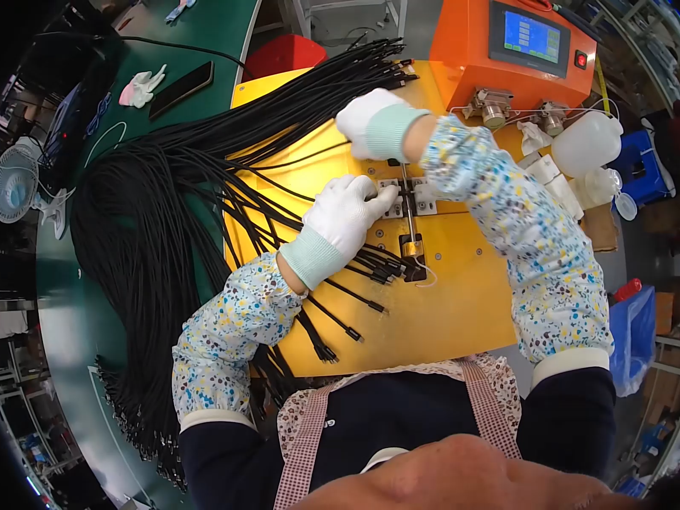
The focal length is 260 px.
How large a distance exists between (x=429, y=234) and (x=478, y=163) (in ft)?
0.471

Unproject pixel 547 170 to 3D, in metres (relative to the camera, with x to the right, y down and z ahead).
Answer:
(0.281, -0.119, 0.258)

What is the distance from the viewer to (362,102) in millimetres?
244

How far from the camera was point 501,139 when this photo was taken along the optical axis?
325 millimetres

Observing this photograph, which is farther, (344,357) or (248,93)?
(248,93)

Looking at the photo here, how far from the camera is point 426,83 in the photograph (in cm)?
33.8

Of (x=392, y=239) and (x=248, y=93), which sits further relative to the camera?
(x=248, y=93)

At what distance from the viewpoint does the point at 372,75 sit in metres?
0.335

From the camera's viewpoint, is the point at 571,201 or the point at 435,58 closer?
the point at 571,201

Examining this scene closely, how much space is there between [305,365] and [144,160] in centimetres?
44.3

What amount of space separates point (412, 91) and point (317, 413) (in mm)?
459

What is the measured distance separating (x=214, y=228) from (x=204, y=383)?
0.213 metres

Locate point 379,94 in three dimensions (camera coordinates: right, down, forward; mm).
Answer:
(39, -177, 245)

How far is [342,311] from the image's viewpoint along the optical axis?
0.322m

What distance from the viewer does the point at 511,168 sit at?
7.21 inches

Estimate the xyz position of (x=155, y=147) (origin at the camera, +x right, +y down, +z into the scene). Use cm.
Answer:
(-32.9, -18.8, 34.5)

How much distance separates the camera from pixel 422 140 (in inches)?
8.13

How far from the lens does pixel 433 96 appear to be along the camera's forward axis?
332mm

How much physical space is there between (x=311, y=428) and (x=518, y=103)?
0.500 meters

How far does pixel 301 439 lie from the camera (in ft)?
0.669

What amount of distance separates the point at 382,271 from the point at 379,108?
18.9 cm
